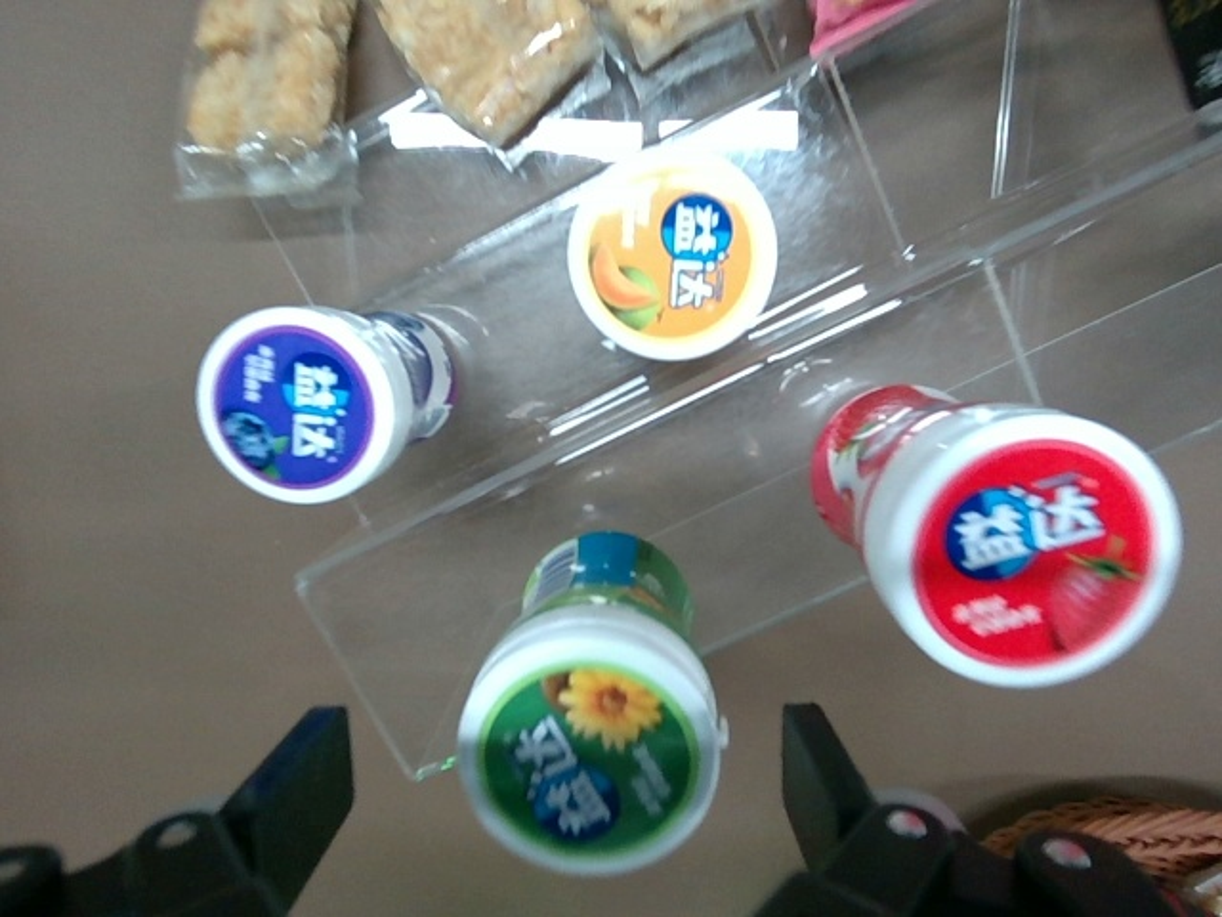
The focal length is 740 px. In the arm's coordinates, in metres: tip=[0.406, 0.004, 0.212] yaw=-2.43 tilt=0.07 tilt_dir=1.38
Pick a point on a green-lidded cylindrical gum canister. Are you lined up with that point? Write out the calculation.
Green-lidded cylindrical gum canister: pixel (594, 738)
Spot straight below the gripper: (573, 712)
Gap right in the image ~ 0.004 m
Gap up in the image ~ -0.003 m
Image right, in the arm's axes = (cos(yaw), sin(yaw)) = (cos(-2.43), sin(-2.43)) = (-0.757, -0.653)
Image up, in the arm's axes = (-sin(yaw), cos(yaw)) = (0.653, -0.757)
Move = gap right * image right + gap up * image up = 0.004 * (-0.757, -0.653) + (-0.003) * (0.653, -0.757) = (-0.005, 0.000) m
Goal = tip + move = (0.406, 0.004) + (-0.005, 0.000) = (0.401, 0.004) m
Length of the move = sqrt((-0.005)**2 + 0.000**2) = 0.005 m
Lined up (within 0.02 m)? 0.005 < 0.02, so yes
